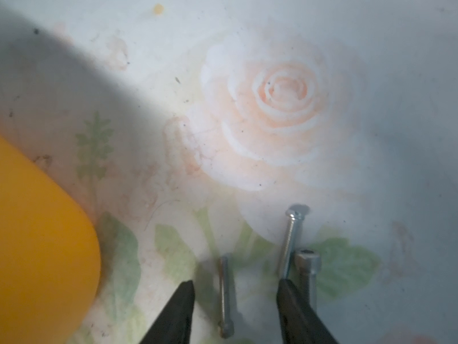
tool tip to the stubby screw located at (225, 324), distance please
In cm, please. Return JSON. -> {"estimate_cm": 2}
